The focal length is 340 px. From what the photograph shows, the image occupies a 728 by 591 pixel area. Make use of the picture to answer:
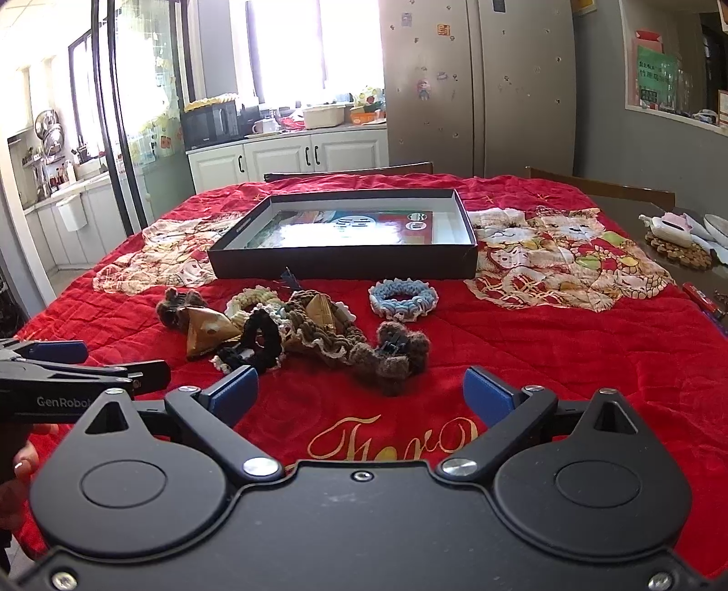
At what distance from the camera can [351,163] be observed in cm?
186.8

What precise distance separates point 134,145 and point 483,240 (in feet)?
6.861

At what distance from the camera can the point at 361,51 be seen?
1870mm

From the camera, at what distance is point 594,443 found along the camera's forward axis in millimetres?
54

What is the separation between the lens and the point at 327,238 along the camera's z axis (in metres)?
0.467

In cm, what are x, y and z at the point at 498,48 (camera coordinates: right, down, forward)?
(59.3, -103.4, 111.7)

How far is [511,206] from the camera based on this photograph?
534 mm

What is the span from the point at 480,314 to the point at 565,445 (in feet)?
0.840

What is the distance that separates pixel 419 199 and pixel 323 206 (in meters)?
0.159

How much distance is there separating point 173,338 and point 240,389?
25.5 centimetres

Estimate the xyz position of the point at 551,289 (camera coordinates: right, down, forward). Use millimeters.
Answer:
(203, 4, 324)

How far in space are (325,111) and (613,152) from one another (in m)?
1.558

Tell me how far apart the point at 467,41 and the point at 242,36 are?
66.27 inches

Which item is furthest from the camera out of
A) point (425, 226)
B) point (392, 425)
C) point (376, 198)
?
point (376, 198)

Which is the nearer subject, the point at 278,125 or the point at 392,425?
the point at 392,425

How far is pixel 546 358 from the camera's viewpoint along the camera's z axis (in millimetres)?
245

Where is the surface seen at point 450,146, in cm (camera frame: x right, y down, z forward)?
(39.7, -62.8, 140.2)

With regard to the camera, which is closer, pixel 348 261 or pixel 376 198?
pixel 348 261

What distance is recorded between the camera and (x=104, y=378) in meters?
0.127

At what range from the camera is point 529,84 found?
1177 millimetres

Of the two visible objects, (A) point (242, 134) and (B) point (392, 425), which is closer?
(B) point (392, 425)

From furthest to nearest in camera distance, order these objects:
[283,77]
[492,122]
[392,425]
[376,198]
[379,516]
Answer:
[283,77] > [492,122] > [376,198] > [392,425] > [379,516]

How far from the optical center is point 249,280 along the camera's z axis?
39.2cm
